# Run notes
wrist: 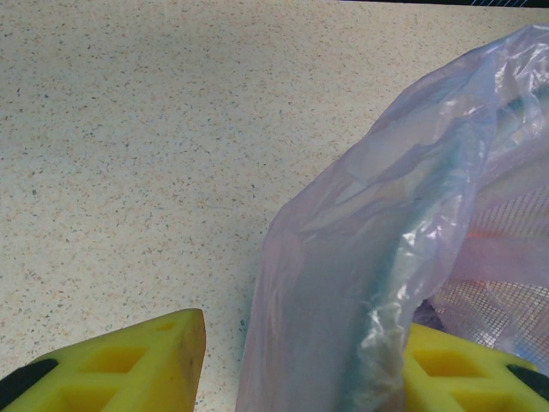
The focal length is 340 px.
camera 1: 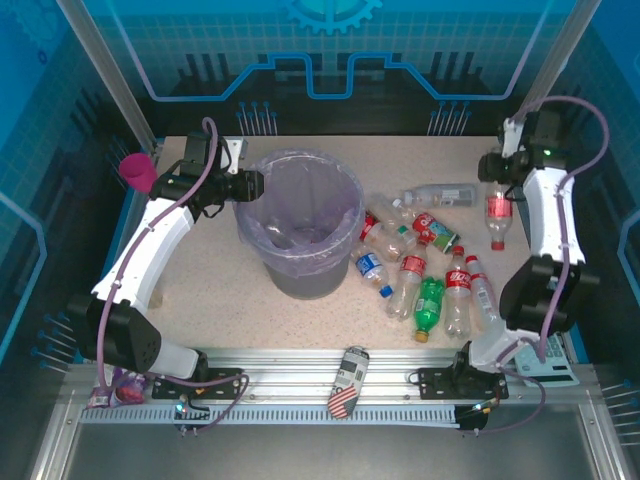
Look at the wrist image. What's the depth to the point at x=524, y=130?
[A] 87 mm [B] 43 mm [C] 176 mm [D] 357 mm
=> [A]
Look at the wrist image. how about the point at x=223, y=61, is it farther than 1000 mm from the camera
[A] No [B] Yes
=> [A]
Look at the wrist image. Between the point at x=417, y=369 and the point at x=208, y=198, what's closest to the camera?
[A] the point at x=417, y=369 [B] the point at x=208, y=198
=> [A]
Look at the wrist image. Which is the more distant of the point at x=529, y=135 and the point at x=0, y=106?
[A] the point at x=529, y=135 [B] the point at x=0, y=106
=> [B]
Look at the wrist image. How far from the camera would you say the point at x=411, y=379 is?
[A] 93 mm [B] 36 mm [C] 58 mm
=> [C]
